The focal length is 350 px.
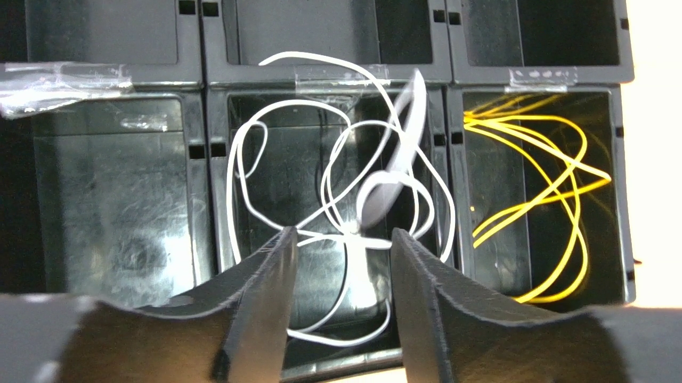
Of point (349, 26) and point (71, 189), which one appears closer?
point (71, 189)

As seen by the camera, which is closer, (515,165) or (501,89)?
(501,89)

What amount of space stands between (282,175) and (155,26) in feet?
0.418

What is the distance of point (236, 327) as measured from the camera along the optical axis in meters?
0.068

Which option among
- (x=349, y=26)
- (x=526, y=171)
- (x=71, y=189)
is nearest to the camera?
(x=71, y=189)

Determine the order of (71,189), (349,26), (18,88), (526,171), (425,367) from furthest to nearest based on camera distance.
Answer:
(526,171) > (349,26) > (71,189) > (18,88) > (425,367)

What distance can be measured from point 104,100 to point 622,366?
0.601ft

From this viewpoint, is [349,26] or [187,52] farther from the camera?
[349,26]

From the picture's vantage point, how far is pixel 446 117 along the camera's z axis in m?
0.184

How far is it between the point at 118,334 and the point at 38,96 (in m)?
0.153

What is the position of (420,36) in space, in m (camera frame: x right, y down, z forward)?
(0.041, -0.086, 0.187)

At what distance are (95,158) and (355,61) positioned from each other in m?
0.184

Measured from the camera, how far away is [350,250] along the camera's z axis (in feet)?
0.814

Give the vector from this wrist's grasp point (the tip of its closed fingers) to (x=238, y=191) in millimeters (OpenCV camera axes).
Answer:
(-54, -21, 27)

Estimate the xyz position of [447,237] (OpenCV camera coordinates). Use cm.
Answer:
(5.4, 2.3, 18.2)

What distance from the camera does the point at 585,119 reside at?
223 mm

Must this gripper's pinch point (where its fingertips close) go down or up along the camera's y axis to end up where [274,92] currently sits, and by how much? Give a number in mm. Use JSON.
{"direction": "up", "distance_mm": 67}

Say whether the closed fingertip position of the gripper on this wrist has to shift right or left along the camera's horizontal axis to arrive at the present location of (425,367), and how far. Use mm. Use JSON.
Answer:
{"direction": "right", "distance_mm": 21}

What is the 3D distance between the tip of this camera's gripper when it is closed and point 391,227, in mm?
93

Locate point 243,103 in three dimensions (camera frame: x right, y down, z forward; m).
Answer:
(-0.048, -0.043, 0.163)

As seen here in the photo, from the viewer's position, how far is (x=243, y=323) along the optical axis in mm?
72

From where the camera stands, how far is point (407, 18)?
0.201 m

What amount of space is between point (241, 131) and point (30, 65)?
84 millimetres

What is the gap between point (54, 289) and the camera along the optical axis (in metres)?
0.207

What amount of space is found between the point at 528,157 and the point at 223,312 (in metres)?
0.261

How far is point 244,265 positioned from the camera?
0.101 meters

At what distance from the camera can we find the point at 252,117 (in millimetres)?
157
